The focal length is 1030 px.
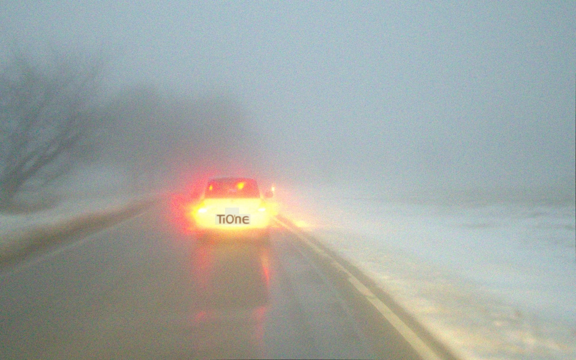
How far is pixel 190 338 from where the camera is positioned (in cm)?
916

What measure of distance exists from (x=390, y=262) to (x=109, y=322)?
7191 millimetres

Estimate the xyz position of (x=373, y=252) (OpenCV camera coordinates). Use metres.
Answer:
(1.61, 1.39, 18.97)

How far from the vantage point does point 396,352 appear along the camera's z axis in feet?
27.8

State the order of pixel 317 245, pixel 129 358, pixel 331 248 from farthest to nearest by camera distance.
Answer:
pixel 317 245
pixel 331 248
pixel 129 358

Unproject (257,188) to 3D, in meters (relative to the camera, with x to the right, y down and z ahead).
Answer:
(-0.59, 0.26, 21.03)

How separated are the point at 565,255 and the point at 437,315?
11869 mm

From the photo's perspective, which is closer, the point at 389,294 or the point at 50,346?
the point at 50,346

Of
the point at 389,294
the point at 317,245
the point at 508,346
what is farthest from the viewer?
the point at 317,245

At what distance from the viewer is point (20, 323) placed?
10.5 m

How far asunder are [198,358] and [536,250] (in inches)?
610

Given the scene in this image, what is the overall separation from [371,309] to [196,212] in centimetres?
1022

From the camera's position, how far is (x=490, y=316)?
35.6 ft

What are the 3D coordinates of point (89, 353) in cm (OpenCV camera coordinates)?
(-162, 145, 849)

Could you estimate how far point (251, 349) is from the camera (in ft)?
28.2

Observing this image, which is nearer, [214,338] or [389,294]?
[214,338]

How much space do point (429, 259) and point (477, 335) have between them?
31.5 feet

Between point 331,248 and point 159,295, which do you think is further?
point 331,248

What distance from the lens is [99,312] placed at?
11.1 meters

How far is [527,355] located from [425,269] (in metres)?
7.87

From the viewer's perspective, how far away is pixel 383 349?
8.73m

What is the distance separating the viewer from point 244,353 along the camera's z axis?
27.6 ft

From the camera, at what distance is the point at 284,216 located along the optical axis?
21092 millimetres
